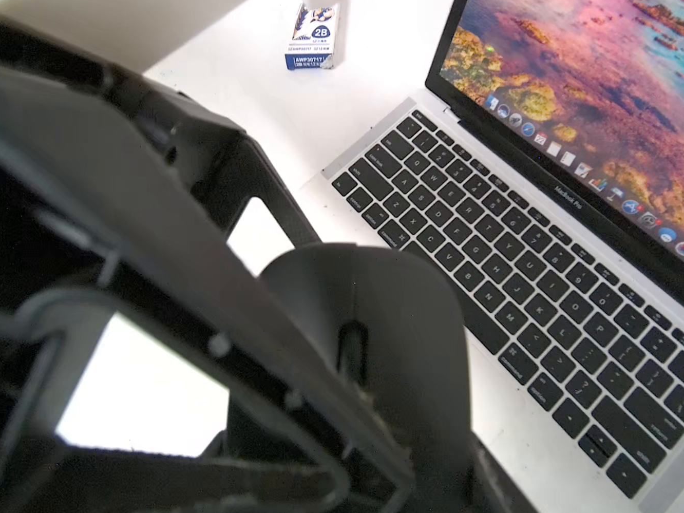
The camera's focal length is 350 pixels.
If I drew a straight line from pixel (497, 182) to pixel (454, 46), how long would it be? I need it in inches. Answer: 4 inches
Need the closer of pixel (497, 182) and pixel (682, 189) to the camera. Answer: pixel (682, 189)
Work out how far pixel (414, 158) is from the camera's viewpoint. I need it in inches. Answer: 12 inches
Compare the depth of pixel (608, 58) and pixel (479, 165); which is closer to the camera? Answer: pixel (608, 58)
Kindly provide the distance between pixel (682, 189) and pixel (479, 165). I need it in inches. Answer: 5 inches
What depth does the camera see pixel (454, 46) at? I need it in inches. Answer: 11 inches
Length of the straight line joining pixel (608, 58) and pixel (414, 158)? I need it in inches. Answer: 5 inches
